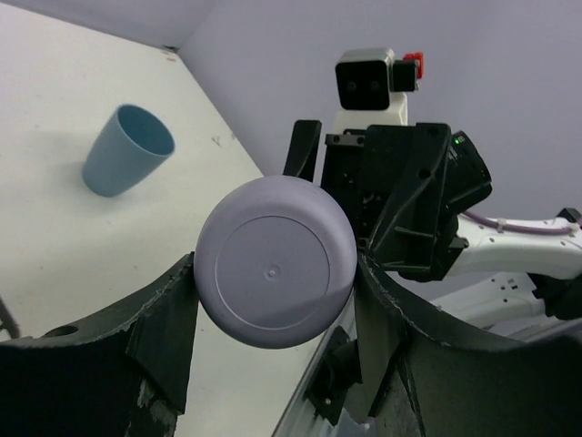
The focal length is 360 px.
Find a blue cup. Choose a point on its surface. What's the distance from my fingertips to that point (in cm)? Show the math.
Where the fingertips would meet: at (277, 280), depth ≈ 14.8 cm
Blue cup: at (136, 158), depth ≈ 40.2 cm
Ahead = object depth - fingertip depth = 40.2 - 14.8 = 25.4 cm
Right of the fingertips ≈ -17.4 cm
Down from the fingertips ≈ -9.6 cm
Total distance = sqrt(ahead^2 + right^2 + down^2) = sqrt(25.4^2 + (-17.4)^2 + (-9.6)^2) = 32.3 cm
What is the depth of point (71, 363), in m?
0.060
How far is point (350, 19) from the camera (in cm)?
76.2
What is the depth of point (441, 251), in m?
0.361
